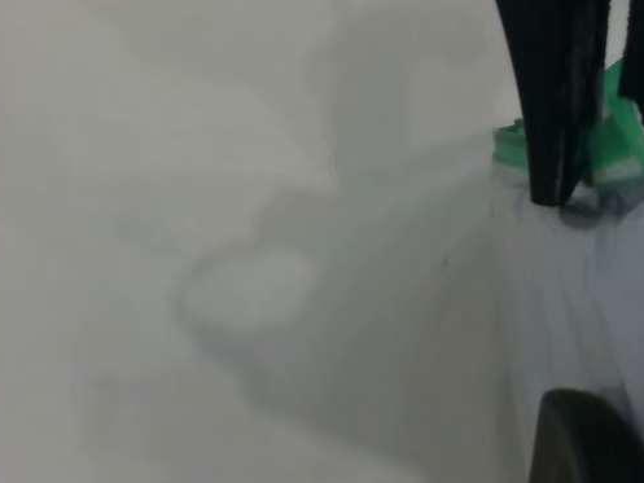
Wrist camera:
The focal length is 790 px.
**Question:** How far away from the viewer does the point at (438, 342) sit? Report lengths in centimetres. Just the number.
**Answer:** 25.3

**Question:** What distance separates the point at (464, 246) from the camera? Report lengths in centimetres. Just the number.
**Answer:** 27.0

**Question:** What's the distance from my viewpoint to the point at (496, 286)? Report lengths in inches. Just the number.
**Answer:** 10.3

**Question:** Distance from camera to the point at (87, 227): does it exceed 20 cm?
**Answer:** yes

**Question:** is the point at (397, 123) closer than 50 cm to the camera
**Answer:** yes

